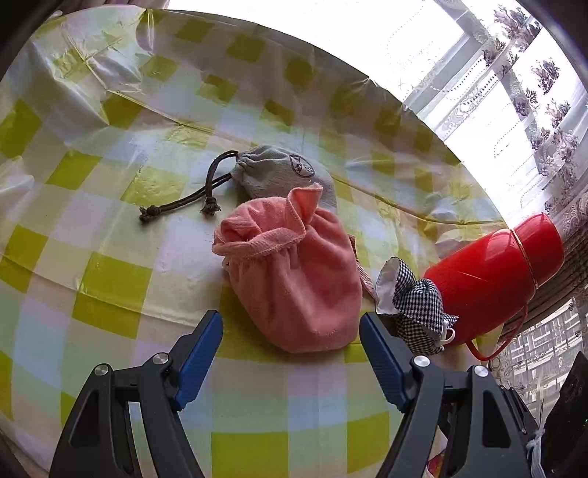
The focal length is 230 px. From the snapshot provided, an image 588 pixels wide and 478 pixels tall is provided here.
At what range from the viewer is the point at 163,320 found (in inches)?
5.36

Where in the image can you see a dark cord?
(207, 191)

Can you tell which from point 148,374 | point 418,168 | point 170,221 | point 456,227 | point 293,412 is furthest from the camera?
point 418,168

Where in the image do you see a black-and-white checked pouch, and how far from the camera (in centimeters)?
(415, 302), 19.1 centimeters

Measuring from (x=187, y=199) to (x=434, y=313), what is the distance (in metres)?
0.255

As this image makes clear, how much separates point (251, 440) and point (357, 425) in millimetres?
95

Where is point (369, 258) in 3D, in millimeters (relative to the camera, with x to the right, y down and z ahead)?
(100, 6, 274)

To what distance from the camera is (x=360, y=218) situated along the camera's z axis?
31.6cm

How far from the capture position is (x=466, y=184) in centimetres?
41.2

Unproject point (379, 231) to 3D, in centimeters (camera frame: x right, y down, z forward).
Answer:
(13.5, -3.3, 32.2)

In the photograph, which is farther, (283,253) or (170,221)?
(170,221)

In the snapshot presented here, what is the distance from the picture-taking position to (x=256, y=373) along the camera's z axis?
0.147 metres

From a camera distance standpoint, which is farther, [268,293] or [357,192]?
[357,192]

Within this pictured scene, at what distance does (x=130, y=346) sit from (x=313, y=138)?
1.282 feet

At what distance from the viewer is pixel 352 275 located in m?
0.171

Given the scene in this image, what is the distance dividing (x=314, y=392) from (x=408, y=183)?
428 mm

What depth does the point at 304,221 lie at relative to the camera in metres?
0.159

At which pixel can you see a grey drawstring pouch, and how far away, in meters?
(279, 173), 0.211 meters

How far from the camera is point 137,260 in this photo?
0.481 ft

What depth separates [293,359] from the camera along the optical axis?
164mm

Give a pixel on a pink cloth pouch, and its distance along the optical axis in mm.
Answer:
(294, 279), 151 mm

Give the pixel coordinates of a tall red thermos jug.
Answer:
(488,276)
